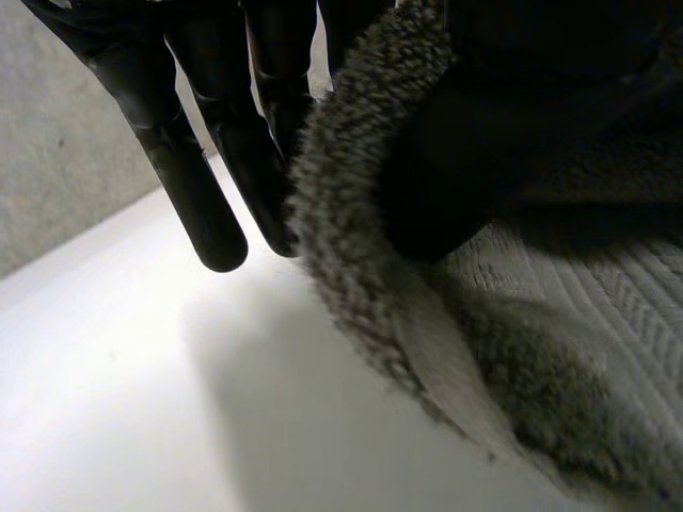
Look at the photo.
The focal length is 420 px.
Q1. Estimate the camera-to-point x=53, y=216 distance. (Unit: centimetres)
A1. 50.2

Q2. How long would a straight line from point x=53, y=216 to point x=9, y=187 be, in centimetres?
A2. 5.2

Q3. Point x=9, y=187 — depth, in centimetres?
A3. 47.3

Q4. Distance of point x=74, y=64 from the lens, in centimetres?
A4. 47.8

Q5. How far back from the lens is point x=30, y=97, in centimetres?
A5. 46.4

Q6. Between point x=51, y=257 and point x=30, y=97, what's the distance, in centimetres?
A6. 18.1

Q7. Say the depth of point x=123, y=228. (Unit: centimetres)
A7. 44.6

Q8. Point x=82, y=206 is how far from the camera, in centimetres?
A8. 51.6

